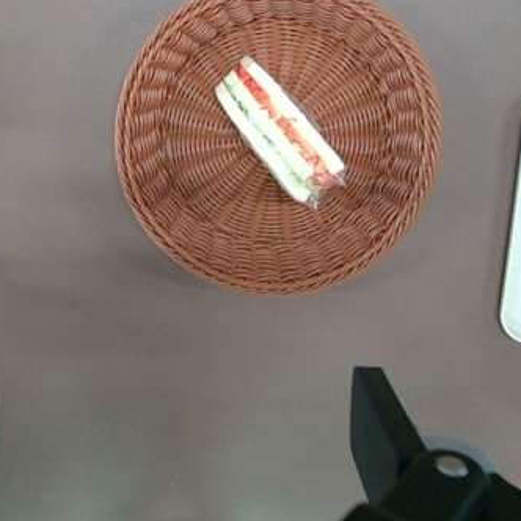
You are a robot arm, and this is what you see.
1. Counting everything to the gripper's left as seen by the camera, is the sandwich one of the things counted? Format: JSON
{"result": "no"}
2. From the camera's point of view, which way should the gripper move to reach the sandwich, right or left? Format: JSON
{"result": "right"}
